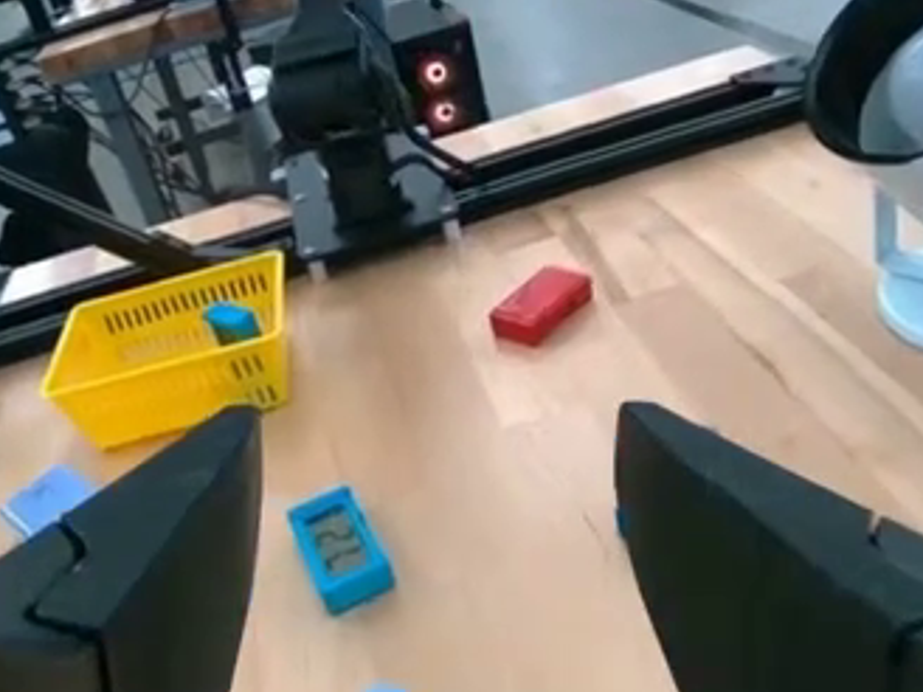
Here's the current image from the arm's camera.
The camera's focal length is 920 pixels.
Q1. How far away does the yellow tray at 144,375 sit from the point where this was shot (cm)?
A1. The range from the camera to the yellow tray at 144,375 is 54 centimetres.

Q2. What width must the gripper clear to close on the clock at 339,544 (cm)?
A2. The clock at 339,544 is roughly 3 centimetres across.

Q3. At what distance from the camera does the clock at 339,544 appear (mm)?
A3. Looking through the camera, the clock at 339,544 is about 437 millimetres away.

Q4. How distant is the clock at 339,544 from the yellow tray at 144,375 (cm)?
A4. The estimated distance from the clock at 339,544 to the yellow tray at 144,375 is 17 centimetres.

